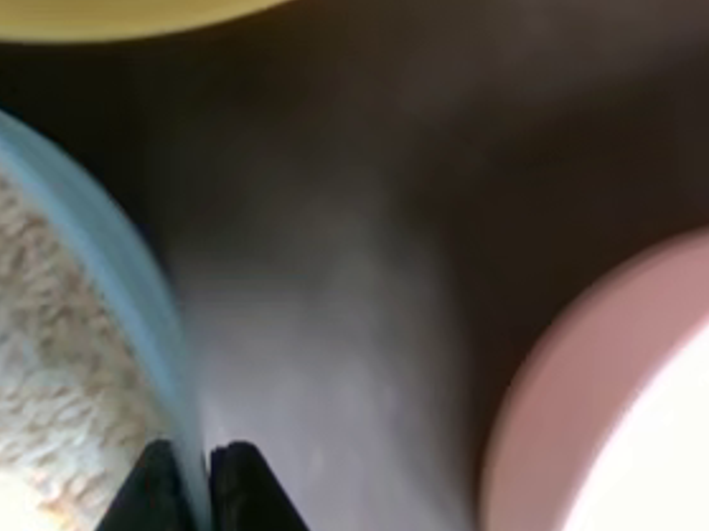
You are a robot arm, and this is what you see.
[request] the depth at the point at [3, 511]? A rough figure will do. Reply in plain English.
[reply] Around 123mm.
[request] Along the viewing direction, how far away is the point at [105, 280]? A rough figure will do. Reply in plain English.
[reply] That's 118mm.
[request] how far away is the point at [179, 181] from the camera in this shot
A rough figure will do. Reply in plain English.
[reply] About 135mm from the camera.
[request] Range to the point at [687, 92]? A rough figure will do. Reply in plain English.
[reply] I'd say 152mm.
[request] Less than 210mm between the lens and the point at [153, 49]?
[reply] yep
